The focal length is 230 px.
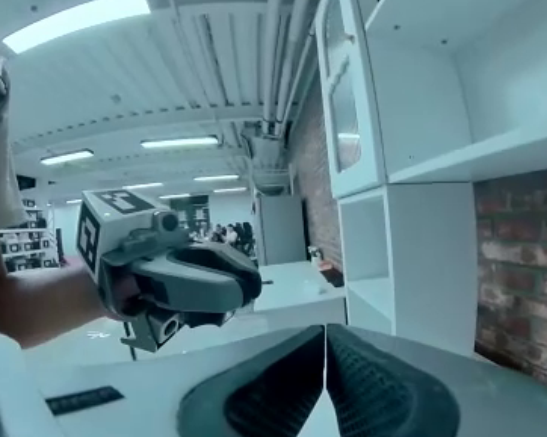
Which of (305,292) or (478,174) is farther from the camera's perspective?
(305,292)

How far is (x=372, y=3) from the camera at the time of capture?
0.367m

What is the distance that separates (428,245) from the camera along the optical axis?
0.365 m

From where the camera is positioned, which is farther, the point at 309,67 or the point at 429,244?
the point at 309,67

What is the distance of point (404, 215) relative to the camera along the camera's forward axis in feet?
1.193

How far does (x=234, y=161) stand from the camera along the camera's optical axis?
435.8cm

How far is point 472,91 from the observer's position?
0.343 m

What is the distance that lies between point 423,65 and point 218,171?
4.273 meters

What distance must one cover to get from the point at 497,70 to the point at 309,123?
2133 millimetres

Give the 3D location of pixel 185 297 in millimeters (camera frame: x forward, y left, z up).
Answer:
(168, 68, -58)

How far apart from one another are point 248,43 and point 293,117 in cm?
124.3

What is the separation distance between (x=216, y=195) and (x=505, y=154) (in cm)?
452.8

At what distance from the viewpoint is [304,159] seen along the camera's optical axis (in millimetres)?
2615

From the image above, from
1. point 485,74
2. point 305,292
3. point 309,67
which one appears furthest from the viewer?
point 309,67

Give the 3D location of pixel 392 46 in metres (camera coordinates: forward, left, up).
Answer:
(0.364, -0.231, 0.368)

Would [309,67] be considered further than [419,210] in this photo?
Yes

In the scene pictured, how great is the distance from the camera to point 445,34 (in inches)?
12.29

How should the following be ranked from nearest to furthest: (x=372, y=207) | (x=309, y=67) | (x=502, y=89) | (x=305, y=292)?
(x=502, y=89), (x=372, y=207), (x=305, y=292), (x=309, y=67)

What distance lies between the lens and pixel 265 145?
12.811 ft

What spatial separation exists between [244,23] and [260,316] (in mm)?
2311

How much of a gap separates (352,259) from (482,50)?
0.635m

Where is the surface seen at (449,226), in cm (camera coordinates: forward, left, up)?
(36.7, -34.7, -1.7)

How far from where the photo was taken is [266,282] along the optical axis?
71.55 inches
